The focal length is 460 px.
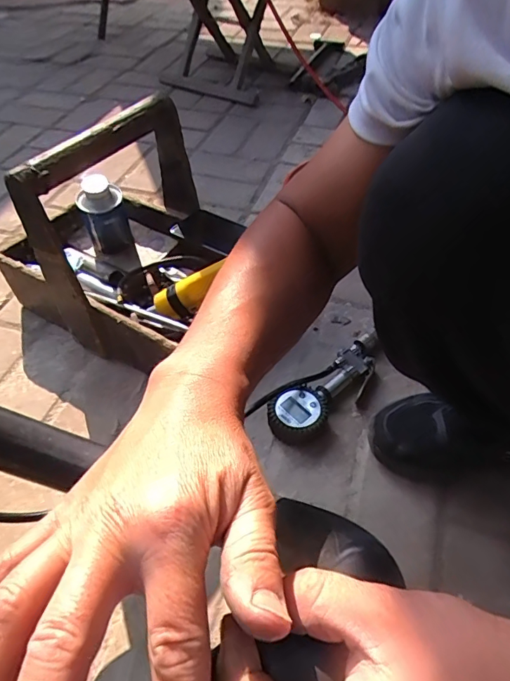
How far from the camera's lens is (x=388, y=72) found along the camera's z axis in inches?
10.31

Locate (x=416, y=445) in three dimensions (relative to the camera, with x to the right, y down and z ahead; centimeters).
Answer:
(18.4, 11.9, 52.2)

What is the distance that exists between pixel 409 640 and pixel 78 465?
0.323m

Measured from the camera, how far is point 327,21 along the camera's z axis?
1650mm

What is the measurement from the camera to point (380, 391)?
24.53 inches

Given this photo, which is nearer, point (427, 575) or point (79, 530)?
point (79, 530)

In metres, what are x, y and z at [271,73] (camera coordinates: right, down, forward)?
(0.049, -0.786, 1.334)

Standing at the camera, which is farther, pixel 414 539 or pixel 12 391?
pixel 12 391

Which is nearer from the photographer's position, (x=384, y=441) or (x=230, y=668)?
(x=230, y=668)

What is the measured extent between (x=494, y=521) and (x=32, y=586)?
20.04 inches

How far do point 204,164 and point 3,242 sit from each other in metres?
0.430

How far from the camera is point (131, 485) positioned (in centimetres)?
18.5

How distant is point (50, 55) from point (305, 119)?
0.805 m

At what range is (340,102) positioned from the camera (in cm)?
122.0

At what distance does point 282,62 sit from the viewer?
1.384 metres

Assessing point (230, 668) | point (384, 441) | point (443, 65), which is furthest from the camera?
point (384, 441)

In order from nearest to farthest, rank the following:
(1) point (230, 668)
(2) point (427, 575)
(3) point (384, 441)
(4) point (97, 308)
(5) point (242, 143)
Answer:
(1) point (230, 668)
(2) point (427, 575)
(3) point (384, 441)
(4) point (97, 308)
(5) point (242, 143)

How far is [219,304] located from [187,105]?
1067mm

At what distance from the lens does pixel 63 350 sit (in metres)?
0.678

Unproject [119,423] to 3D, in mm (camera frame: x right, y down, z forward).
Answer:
(-177, 108, 603)

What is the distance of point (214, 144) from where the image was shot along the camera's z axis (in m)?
1.067

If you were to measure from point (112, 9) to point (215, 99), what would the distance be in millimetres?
746

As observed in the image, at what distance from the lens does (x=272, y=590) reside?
16.1cm
